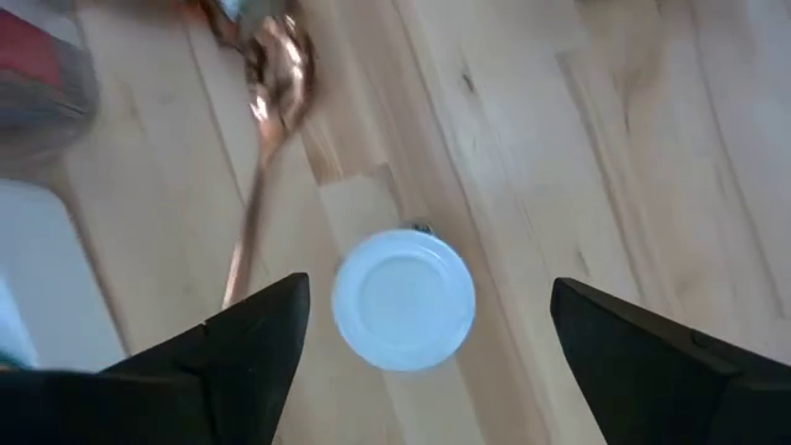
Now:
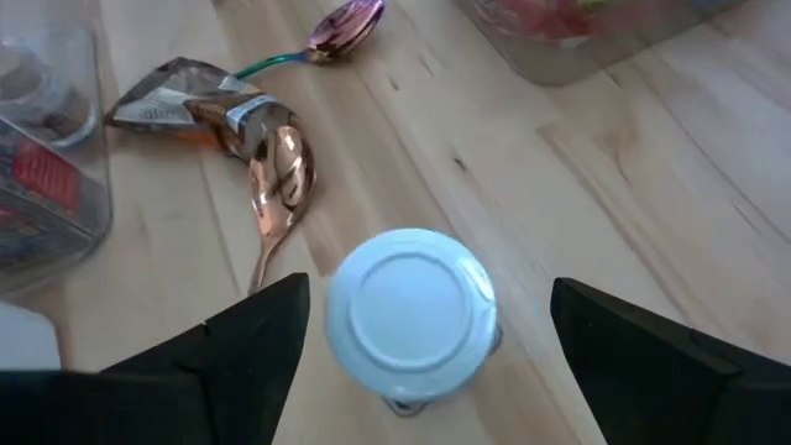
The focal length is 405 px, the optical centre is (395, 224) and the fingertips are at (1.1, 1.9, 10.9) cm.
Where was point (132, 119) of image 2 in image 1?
out of view
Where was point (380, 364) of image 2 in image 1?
[377, 346]
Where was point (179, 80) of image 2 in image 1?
out of view
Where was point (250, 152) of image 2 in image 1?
[245, 41]
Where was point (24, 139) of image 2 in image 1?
out of view
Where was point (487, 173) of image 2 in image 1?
[494, 97]
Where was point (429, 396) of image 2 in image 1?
[417, 369]
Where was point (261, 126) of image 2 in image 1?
[260, 27]
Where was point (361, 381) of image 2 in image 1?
[362, 356]
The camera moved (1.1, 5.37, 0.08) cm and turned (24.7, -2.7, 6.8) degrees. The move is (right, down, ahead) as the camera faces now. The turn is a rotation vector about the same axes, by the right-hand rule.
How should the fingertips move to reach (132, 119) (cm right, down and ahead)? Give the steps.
In image 1: out of view, so can't triangulate
Depth by eye ≈ 25.8 cm
Right of the camera ≈ -17.0 cm
Down from the camera ≈ -6.8 cm
From the fingertips = (right, down, depth) - fingertips = (-17.0, -6.8, 25.8) - (1.1, 1.9, 10.9) = (-18.1, -8.7, 14.9) cm
Between the fingers? no
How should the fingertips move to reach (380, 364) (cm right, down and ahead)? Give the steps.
In image 1: (377, 346)
Lens distortion: small
Corrected for the turn = (377, 346) rotated by (-24.7, 2.7, -6.8) degrees = (425, 582)
Shift in y = 582 - 364 = 218 px
Pixels from centre = 582 - 224 = 358 px
Depth = (focal length · move down - pixels from centre · move ahead) / shift = (405 · 5.37 - 358 · 0.08) / 218 = (2174.85 - 28.64) / 218 = 2146.21 / 218 = 9.8 cm
Right of the camera = (x - centre x) · depth / focal length = (380 - 395) · 9.8 / 405 = -0.4 cm
Down from the camera = (y - centre y) · depth / focal length = (364 - 224) · 9.8 / 405 = 3.4 cm
From the fingertips = (right, down, depth) - fingertips = (-0.4, 3.4, 9.8) - (1.1, 1.9, 10.9) = (-1.5, 1.5, -1.1) cm
Between the fingers? maybe
